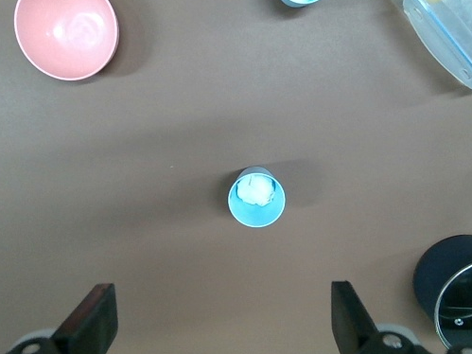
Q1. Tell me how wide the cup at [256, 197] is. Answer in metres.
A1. 0.082 m

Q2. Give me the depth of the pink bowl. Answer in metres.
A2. 0.513 m

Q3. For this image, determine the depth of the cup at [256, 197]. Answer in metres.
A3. 0.562 m

